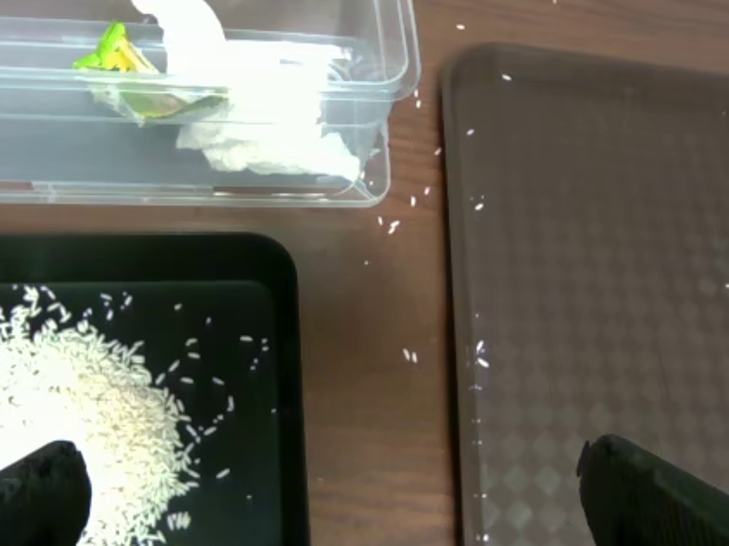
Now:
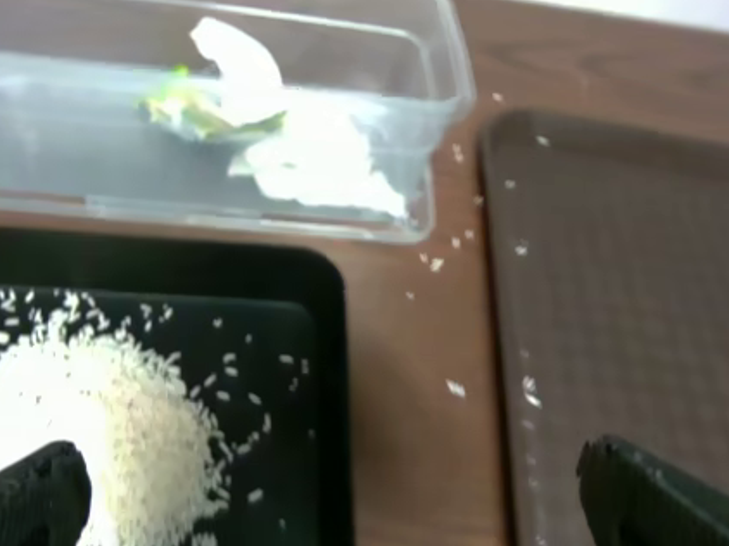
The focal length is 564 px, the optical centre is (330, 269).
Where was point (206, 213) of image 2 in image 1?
[157, 189]
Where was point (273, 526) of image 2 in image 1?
[241, 501]
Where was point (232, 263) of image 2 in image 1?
[185, 251]
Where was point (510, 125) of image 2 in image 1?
[472, 63]
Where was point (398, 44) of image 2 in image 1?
out of view
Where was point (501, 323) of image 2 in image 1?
[455, 287]
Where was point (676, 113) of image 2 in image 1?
[649, 33]
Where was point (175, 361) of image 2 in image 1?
[138, 351]
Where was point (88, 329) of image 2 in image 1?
[51, 323]
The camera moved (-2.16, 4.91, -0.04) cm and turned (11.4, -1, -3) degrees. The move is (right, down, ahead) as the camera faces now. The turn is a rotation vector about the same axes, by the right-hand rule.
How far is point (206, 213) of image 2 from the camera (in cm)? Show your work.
Same point in image 1: (157, 189)
Lens distortion: small
Corrected for the turn = (157, 189) rotated by (-11.4, 1, 3) degrees = (171, 293)
Shift in y = 293 - 213 = 80 px
Pixels from centre = 293 - 269 = 24 px
Depth = (focal length × move down - pixels from centre × move ahead) / shift = (564 × 4.91 - 24 × (-0.04)) / 80 = (2769.24 - (-0.96)) / 80 = 2770.2 / 80 = 34.6 cm
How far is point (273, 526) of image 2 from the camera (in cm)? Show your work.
Same point in image 1: (241, 501)
Lens distortion: small
Corrected for the turn = (241, 501) rotated by (-11.4, 1, 3) degrees = (225, 639)
Shift in y = 639 - 526 = 113 px
Pixels from centre = 639 - 269 = 370 px
Depth = (focal length × move down - pixels from centre × move ahead) / shift = (564 × 4.91 - 370 × (-0.04)) / 113 = (2769.24 - (-14.8)) / 113 = 2784.04 / 113 = 24.6 cm
